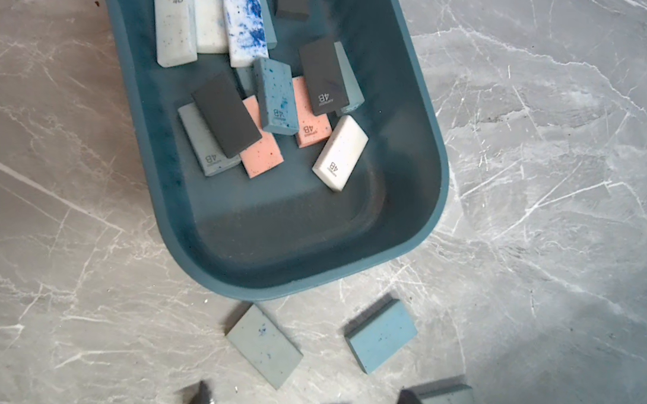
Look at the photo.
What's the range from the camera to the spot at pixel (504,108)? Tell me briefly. Along the camera's viewing axis, the spot at pixel (504,108) is 34.3 centimetres out.
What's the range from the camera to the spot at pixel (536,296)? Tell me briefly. Along the camera's viewing axis, the spot at pixel (536,296) is 32.1 centimetres out.
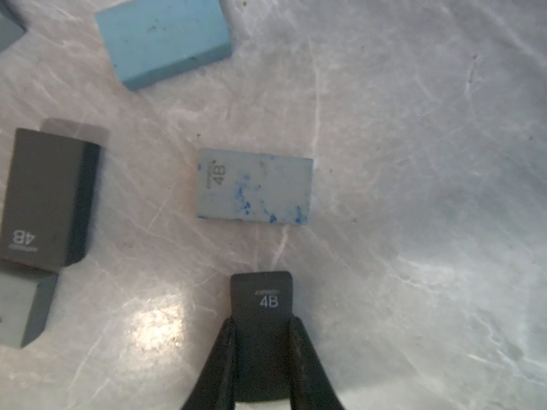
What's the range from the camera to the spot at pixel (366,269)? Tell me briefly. Along the camera's viewing axis, the spot at pixel (366,269) is 10.5 centimetres out.
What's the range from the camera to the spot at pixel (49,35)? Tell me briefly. Along the camera's viewing axis, the spot at pixel (49,35) is 8.5 centimetres out.
